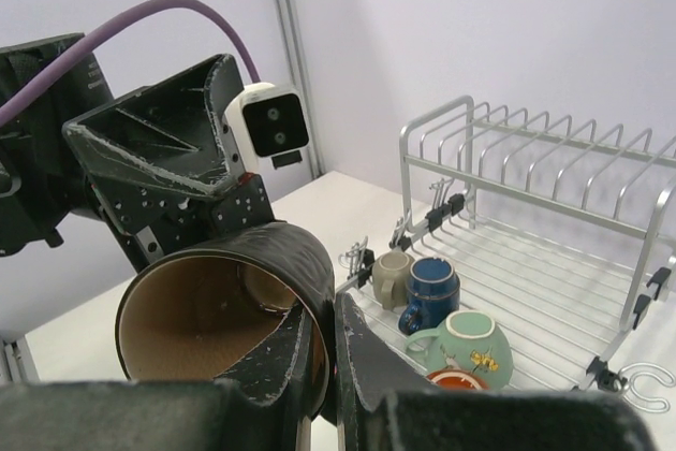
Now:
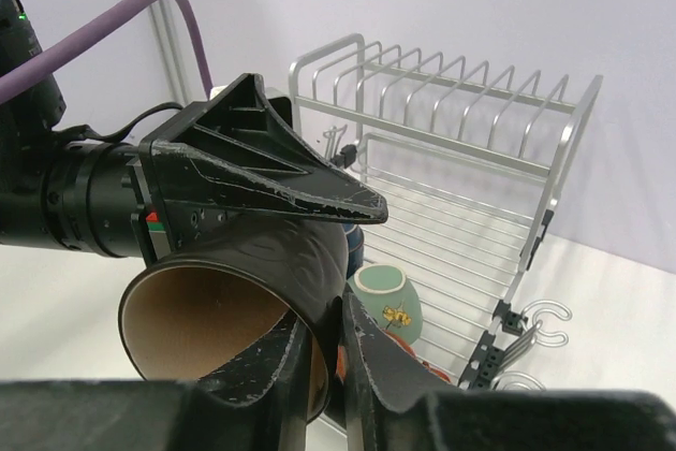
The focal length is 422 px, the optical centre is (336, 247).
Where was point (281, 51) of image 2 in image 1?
[398, 110]
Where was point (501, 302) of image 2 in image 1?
[597, 359]
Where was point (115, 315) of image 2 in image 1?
hidden
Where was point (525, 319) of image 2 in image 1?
[622, 380]
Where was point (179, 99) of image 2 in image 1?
[309, 150]
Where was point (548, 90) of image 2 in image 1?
[659, 147]
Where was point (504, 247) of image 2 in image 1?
[614, 304]
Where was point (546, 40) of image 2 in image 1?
[660, 98]
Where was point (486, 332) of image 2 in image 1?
[577, 387]
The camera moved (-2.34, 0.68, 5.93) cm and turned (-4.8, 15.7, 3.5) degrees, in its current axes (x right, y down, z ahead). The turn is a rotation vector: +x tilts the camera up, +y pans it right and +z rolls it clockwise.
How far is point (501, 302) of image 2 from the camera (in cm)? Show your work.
Match in image 1: (597, 359)
Lens distortion: small
Corrected for the turn = (597, 359) rotated by (4.8, -15.7, -3.5) degrees = (459, 300)
Shift in x = 459 - 501 = -42 px
Pixels from centre = 459 - 336 = 123 px
Depth = (focal length · move right - pixels from centre · move ahead) / shift = (422 · (-2.34) - 123 · 5.93) / (-42) = (-987.48 - 729.39) / (-42) = -1716.87 / (-42) = 40.9 cm
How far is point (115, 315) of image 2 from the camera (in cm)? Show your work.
Match in image 1: hidden, so can't triangulate
Estimated depth ≈ 51.1 cm
